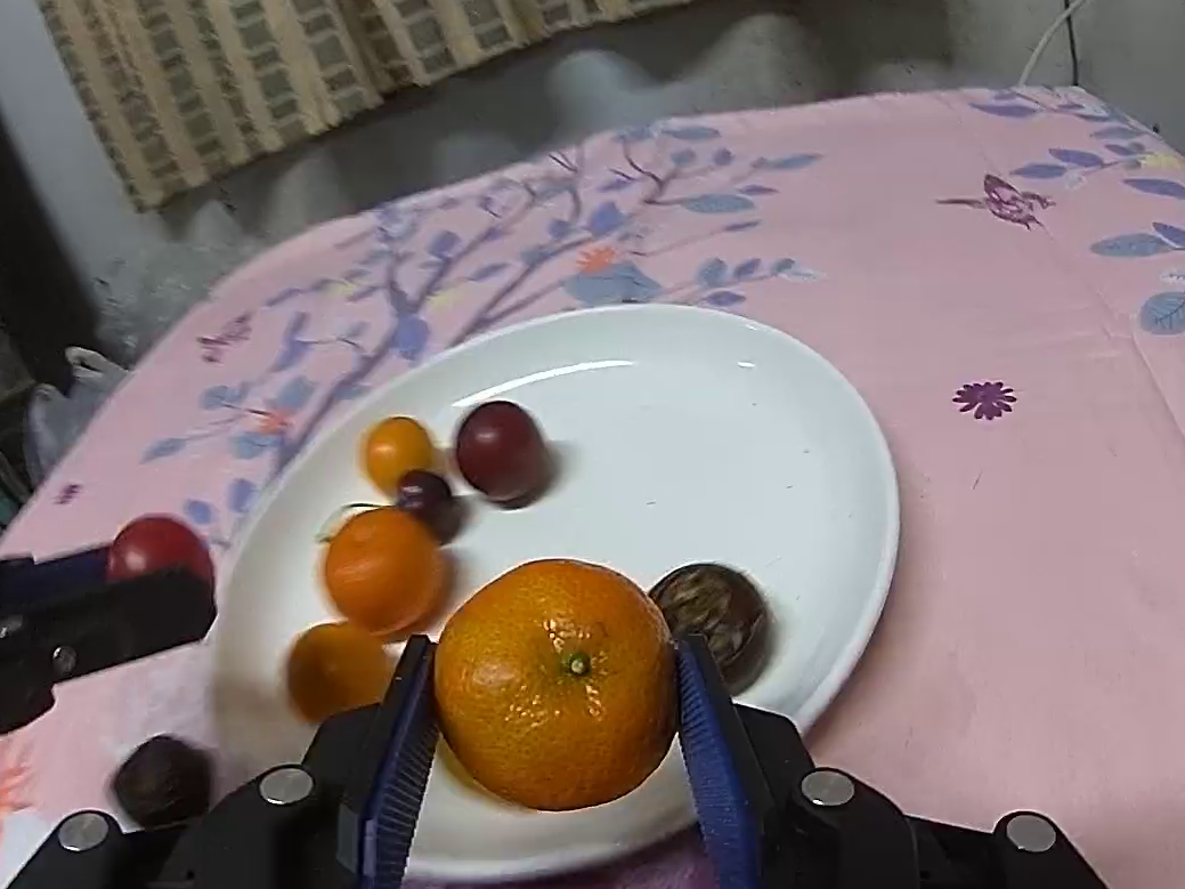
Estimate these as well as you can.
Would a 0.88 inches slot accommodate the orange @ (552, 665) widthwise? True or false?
false

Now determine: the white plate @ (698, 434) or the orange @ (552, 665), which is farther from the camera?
white plate

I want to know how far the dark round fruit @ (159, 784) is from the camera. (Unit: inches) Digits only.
8.6

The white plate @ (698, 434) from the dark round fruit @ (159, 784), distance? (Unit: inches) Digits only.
10.1

